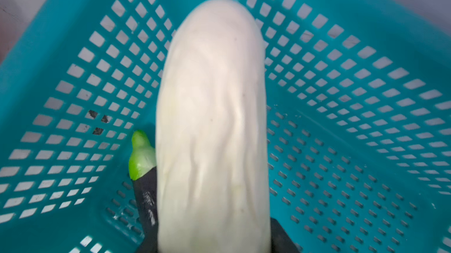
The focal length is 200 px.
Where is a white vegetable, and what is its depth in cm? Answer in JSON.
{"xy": [210, 135], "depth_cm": 6.4}
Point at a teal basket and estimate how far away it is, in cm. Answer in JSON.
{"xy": [382, 96], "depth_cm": 13.1}
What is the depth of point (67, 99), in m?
0.117
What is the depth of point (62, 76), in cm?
10.7
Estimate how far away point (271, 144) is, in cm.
19.5
